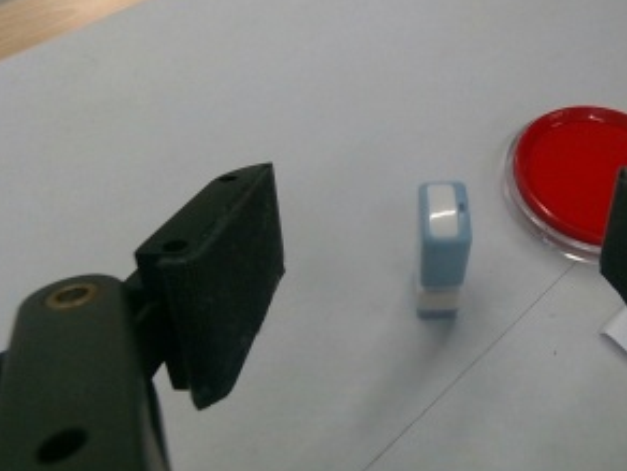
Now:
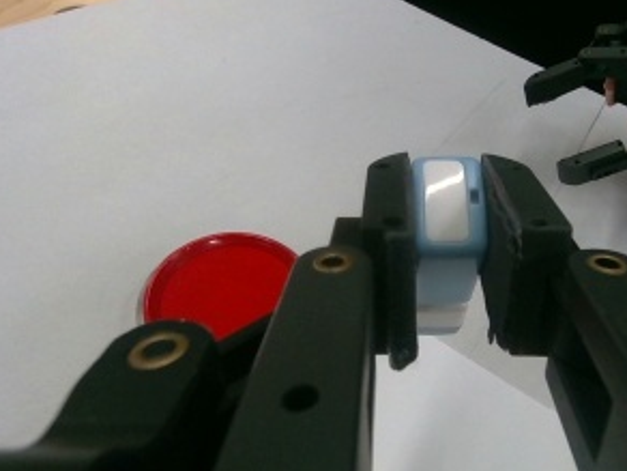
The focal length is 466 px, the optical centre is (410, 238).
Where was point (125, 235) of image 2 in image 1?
[470, 107]
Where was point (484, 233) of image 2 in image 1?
moved
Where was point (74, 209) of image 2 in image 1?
[420, 80]
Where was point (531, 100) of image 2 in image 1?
out of view
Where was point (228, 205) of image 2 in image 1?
[562, 85]
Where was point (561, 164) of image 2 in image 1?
out of view
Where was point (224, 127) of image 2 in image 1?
[542, 7]
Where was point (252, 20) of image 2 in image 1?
out of view
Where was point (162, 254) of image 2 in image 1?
[507, 128]
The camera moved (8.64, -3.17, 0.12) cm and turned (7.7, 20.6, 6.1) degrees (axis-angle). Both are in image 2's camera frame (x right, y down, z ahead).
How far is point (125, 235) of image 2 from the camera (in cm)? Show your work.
In image 1: (470, 107)
Lens distortion: small
Without the rotation = (470, 107) rotated by (-7.7, -20.6, -6.1) degrees = (290, 174)
Disparity in x = 290 − 125 = 165 px
Pixels from centre = 290 − 410 = -120 px
Depth = (focal length × move right − pixels from centre × move ahead) ÷ disparity = (466 × 8.64 − (-120) × 0.12) ÷ 165 = (4026.24 − (-14.4)) ÷ 165 = 4040.64 ÷ 165 = 24.5 cm
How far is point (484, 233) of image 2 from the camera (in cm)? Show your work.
In image 1: it moved, so can't triangulate
Estimated depth ≈ 10.2 cm
